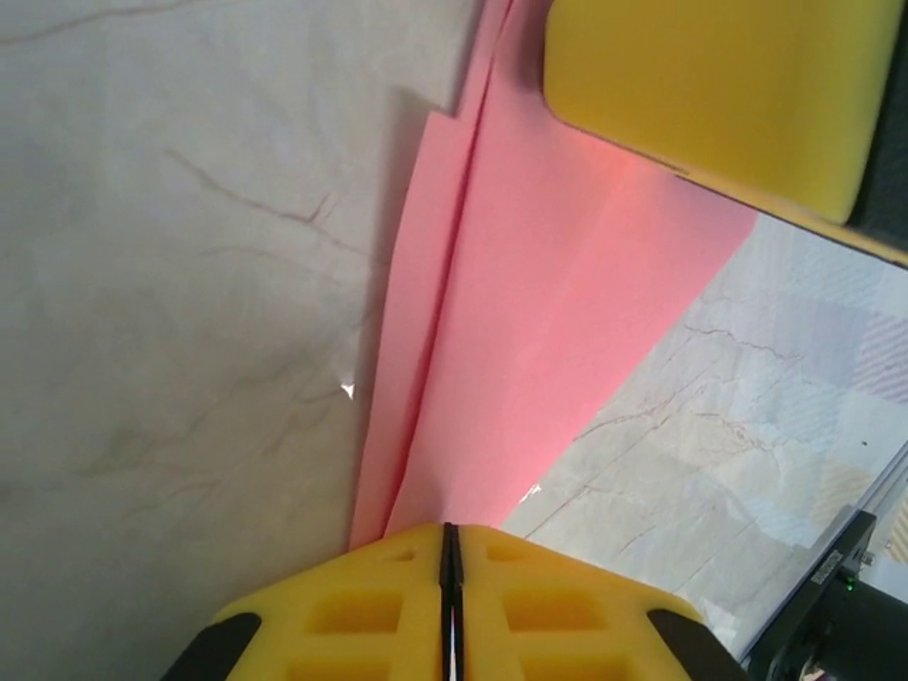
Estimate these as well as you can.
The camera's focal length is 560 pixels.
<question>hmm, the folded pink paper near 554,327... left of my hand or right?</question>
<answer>right</answer>
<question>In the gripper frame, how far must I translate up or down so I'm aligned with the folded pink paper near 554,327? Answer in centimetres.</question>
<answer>3.1 centimetres up</answer>
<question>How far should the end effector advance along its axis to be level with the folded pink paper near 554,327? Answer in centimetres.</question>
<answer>2.3 centimetres</answer>
